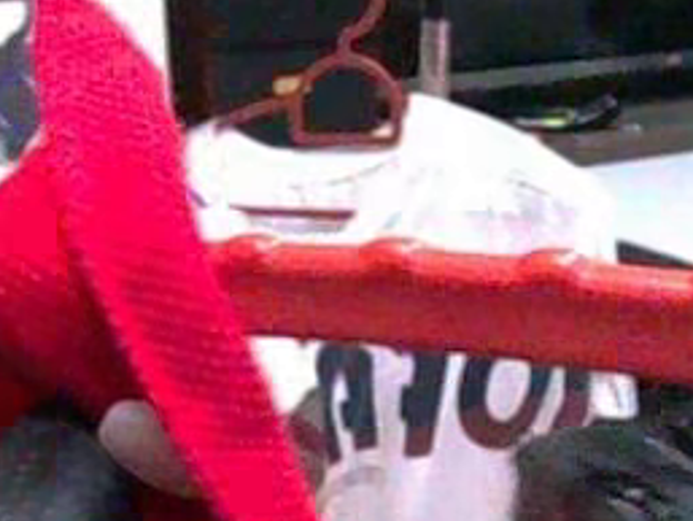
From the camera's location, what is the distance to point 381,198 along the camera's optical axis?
2.549 feet

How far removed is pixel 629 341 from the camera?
0.093 m

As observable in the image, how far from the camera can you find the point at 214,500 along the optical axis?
0.079m

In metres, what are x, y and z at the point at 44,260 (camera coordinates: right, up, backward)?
(-0.022, 0.000, -0.081)

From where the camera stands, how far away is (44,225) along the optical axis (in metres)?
0.082

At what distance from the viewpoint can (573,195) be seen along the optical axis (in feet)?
2.515

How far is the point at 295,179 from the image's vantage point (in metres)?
0.791

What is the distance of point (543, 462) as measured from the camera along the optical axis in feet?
0.295

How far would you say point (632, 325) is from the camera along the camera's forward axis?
0.302 ft

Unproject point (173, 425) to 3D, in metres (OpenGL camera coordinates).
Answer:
(-0.012, -0.012, -0.078)

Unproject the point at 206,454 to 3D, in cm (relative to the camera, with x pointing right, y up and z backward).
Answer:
(-1.0, -1.4, -7.9)

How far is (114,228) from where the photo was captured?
0.258 feet
